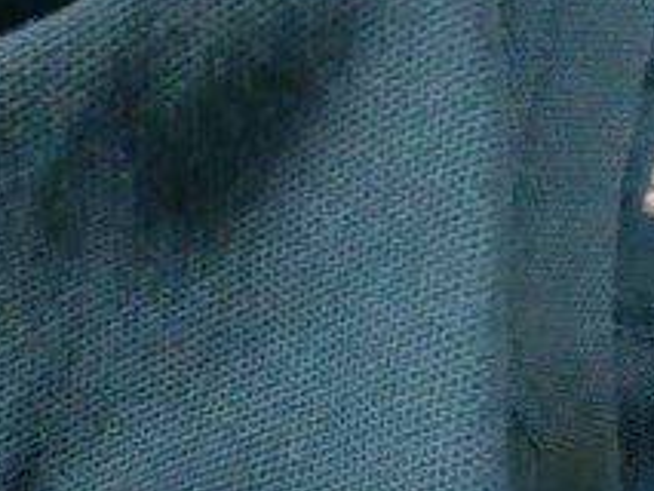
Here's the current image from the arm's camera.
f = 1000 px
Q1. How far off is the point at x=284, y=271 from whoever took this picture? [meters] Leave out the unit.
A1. 0.092

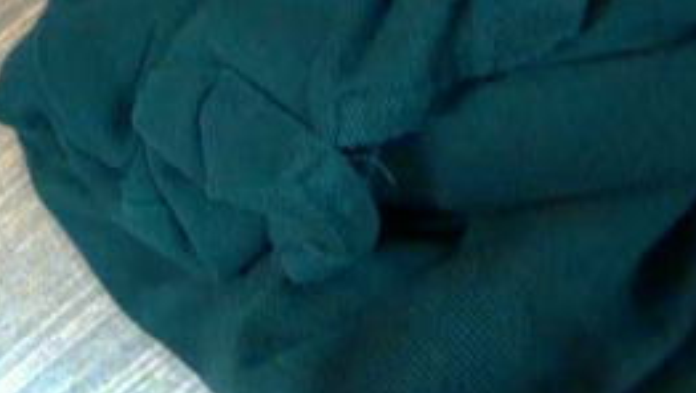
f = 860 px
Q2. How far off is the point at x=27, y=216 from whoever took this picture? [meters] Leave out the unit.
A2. 0.273

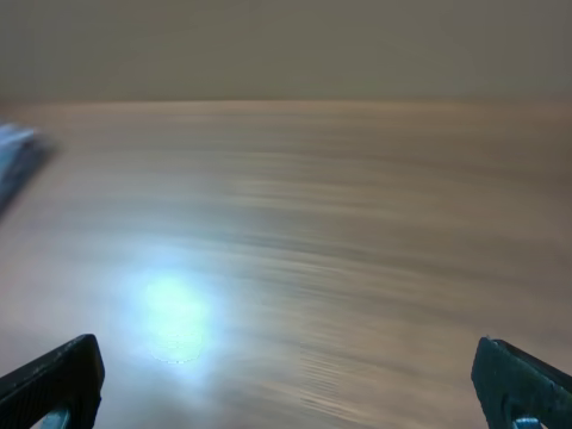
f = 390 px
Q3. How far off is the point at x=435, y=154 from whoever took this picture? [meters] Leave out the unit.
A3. 0.451

